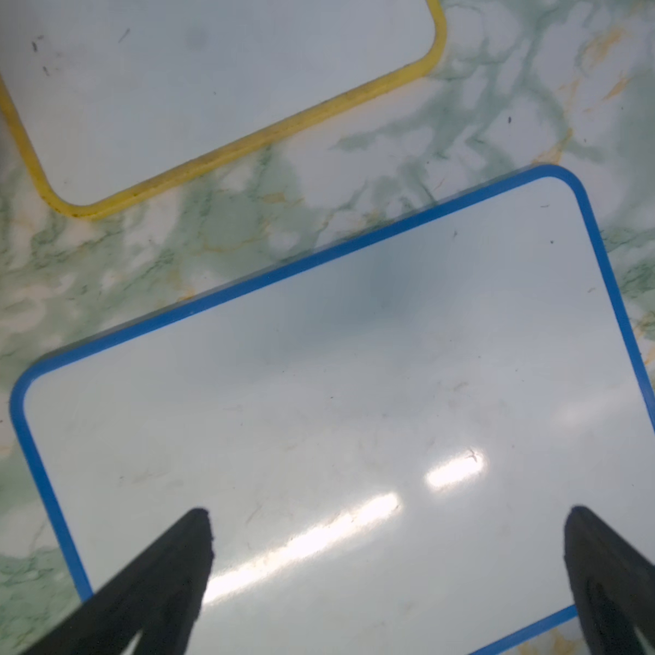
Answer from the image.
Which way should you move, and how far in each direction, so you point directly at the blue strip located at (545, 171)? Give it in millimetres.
right: 91mm / up: 67mm
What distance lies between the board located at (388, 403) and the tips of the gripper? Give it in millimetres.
96mm
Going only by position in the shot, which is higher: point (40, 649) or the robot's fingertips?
the robot's fingertips
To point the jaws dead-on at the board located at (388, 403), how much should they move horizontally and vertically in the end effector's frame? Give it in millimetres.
right: 7mm / down: 32mm
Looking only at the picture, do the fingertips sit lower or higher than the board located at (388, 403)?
lower
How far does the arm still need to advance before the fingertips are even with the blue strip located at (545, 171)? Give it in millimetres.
148mm
